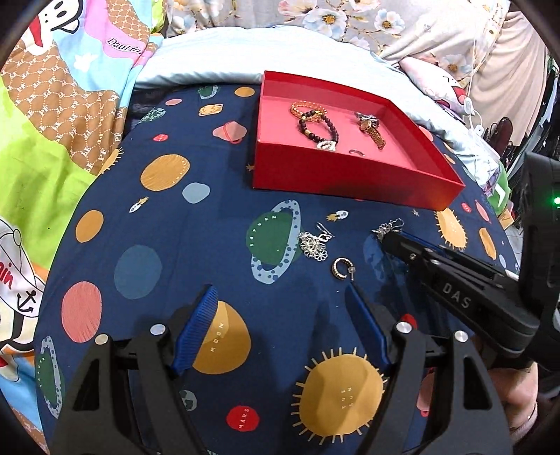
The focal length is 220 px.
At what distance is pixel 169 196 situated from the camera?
6.71 inches

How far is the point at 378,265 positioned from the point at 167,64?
1.657 ft

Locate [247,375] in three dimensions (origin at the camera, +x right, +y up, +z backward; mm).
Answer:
(-19, -89, -106)

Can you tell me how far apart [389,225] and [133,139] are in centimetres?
31.9

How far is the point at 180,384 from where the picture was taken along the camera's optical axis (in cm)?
9.4

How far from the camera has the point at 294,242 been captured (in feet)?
0.54

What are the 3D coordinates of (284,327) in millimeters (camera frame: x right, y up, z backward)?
(3, -64, -128)

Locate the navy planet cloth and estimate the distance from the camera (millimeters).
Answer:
[196,245], 150 millimeters

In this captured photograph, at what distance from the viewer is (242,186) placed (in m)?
0.19

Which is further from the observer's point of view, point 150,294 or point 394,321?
point 150,294

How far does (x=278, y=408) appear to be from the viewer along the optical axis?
95 millimetres

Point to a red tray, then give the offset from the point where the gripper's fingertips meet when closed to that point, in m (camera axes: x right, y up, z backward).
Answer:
(350, 186), offset (0.064, 0.073, -0.055)

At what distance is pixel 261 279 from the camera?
0.473 feet

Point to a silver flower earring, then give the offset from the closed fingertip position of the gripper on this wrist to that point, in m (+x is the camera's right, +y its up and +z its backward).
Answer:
(313, 243), offset (0.027, 0.022, -0.036)

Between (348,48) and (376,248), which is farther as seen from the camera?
(348,48)

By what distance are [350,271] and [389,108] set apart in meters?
0.34

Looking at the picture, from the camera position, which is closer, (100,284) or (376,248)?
(100,284)

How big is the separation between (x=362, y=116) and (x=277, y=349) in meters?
0.35

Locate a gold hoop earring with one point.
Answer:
(341, 268)

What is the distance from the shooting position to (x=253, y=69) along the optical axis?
31.4cm

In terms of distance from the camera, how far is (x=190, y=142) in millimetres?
219
